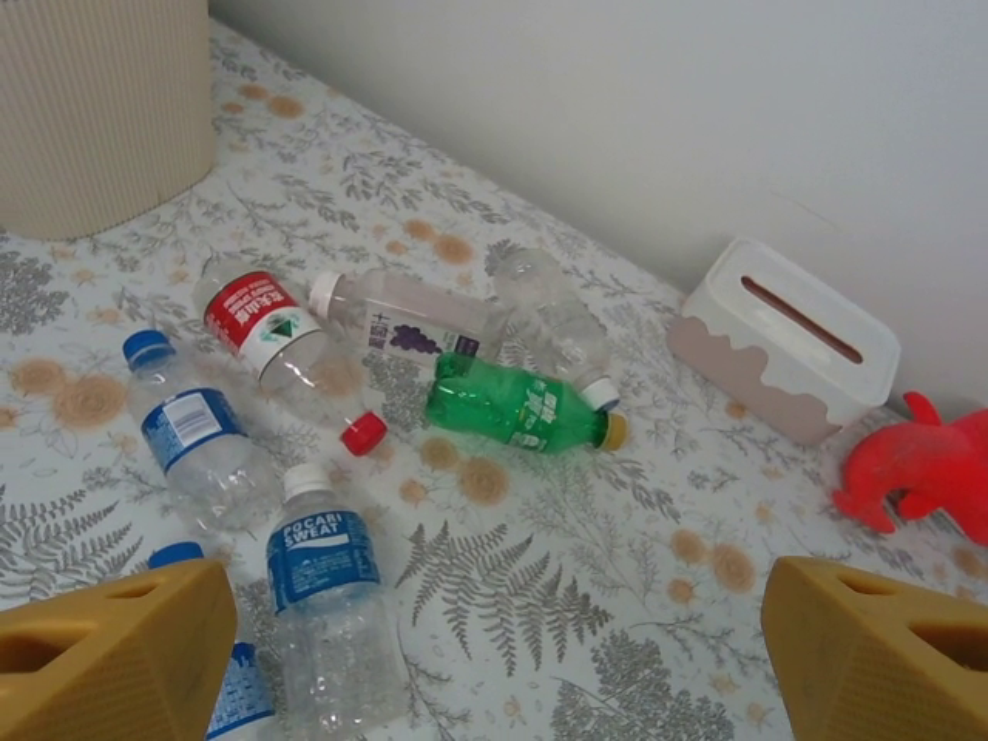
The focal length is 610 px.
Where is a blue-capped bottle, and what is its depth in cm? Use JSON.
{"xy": [221, 477], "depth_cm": 37.4}
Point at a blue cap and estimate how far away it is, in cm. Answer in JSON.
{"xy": [142, 340], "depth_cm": 42.3}
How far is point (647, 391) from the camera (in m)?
0.578
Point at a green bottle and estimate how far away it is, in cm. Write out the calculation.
Pixel: (516, 408)
Opposite edges: (432, 385), (627, 435)
Apparent span = √((627 - 432)² + (435 - 385)²) = 201 px
Real span ≈ 16.1 cm
Distance = focal length × real span / apparent span = 610 × 16.1 / 201 = 48.9 cm
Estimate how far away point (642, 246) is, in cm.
72.2
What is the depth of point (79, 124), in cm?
43.2
